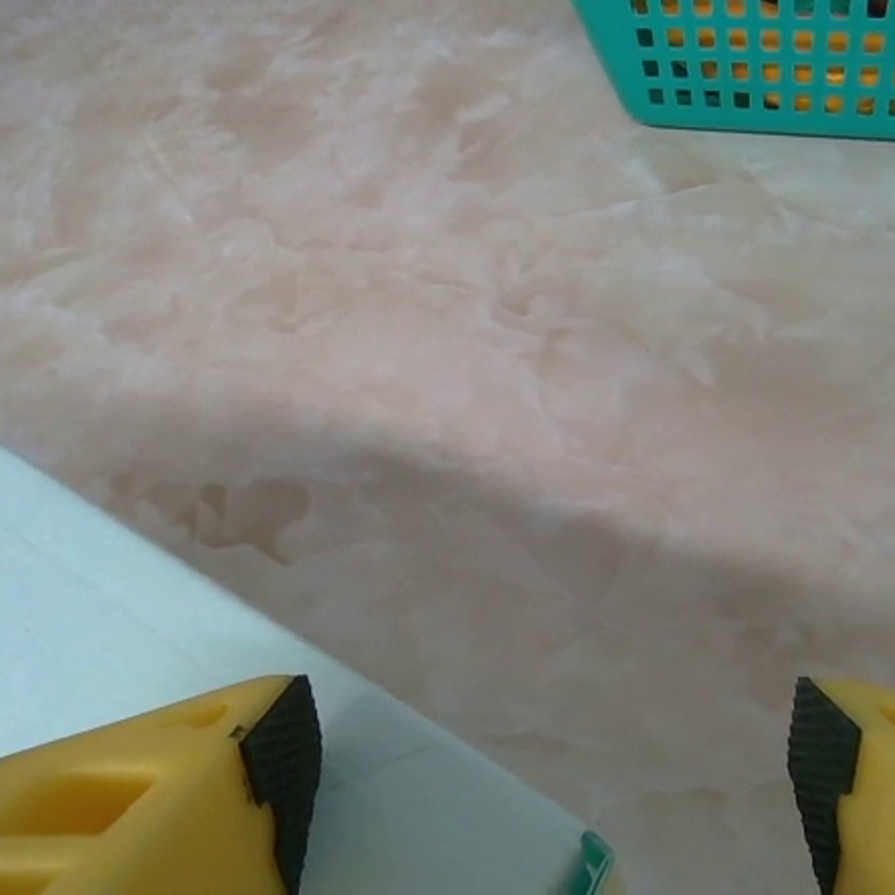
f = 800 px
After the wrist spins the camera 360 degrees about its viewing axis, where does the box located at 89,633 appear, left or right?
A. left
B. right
A
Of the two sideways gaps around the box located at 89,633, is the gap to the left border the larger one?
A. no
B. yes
A
